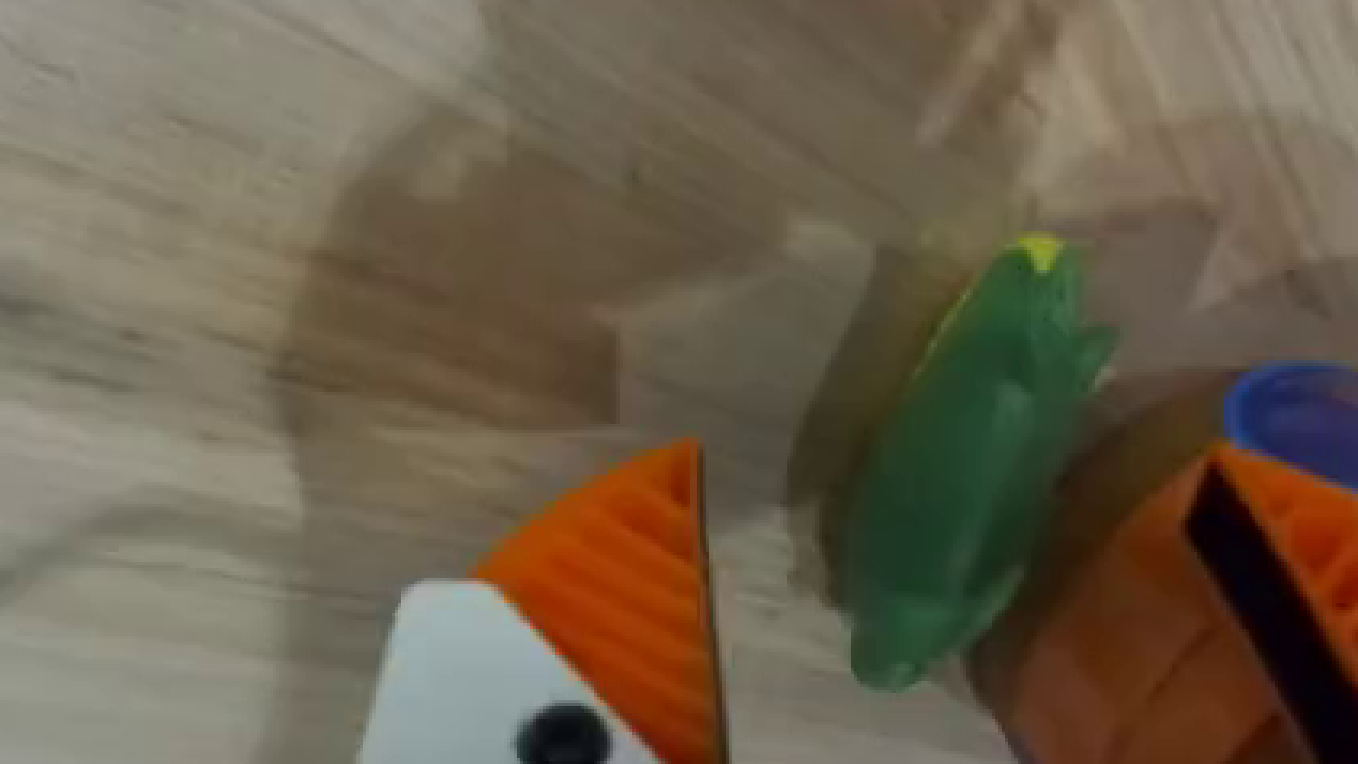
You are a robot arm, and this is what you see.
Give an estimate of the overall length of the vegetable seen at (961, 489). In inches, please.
Maybe 3.7 inches.
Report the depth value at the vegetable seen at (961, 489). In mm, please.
About 215 millimeters from the camera.
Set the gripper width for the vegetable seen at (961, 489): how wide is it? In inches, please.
About 1.4 inches across.
